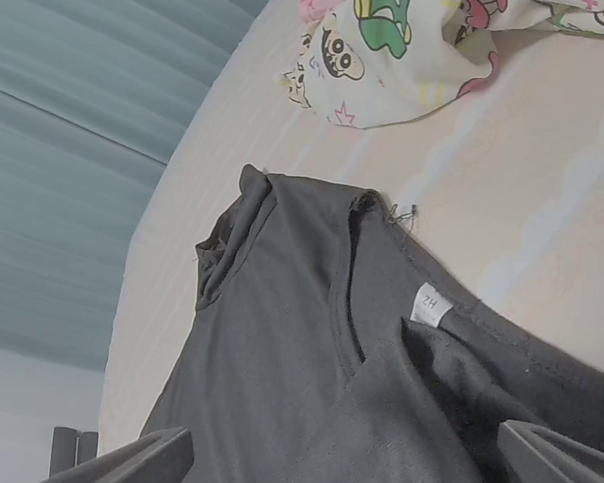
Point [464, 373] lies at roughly 11.4 centimeters from the camera.
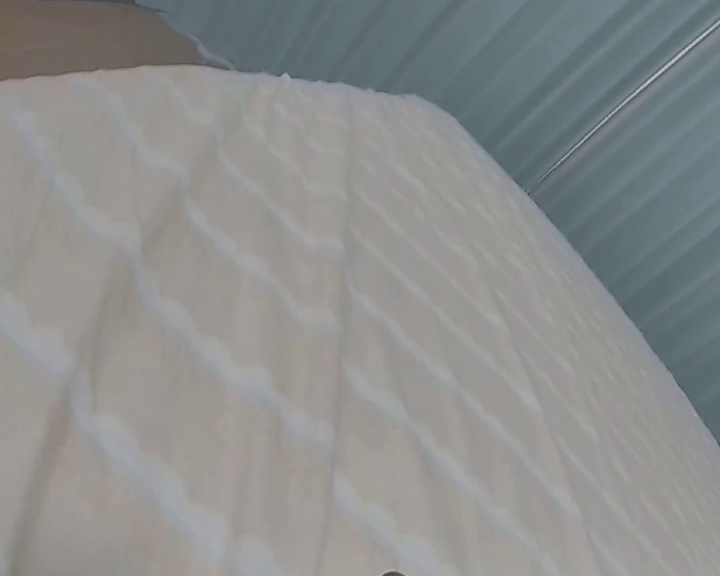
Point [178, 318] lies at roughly 24.1 centimeters from the camera.
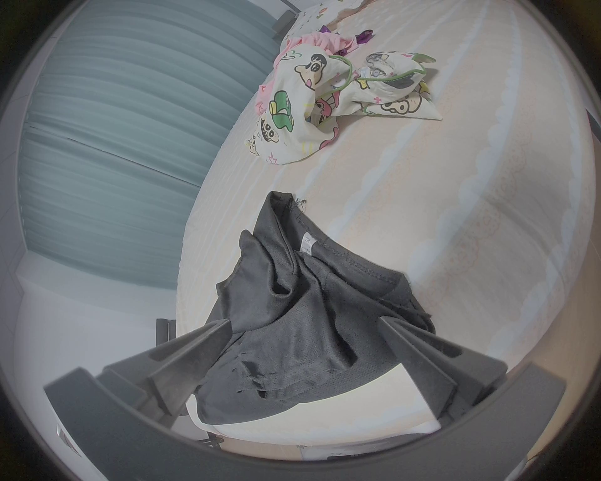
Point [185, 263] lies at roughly 74.1 centimeters from the camera.
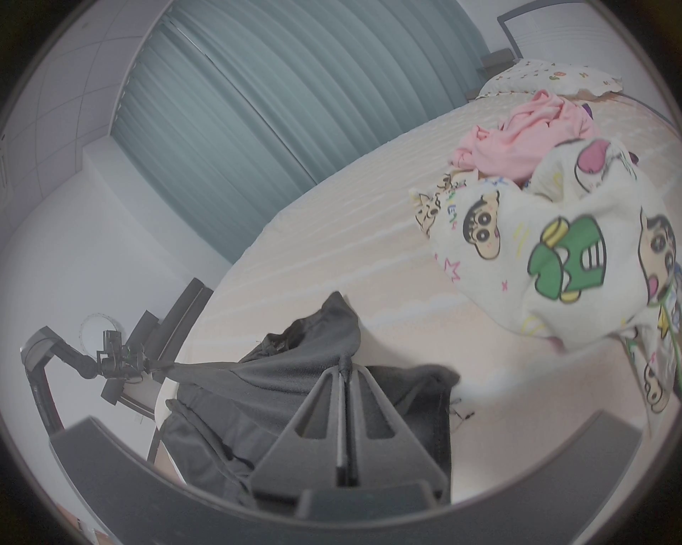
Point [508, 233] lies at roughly 8.9 centimeters from the camera.
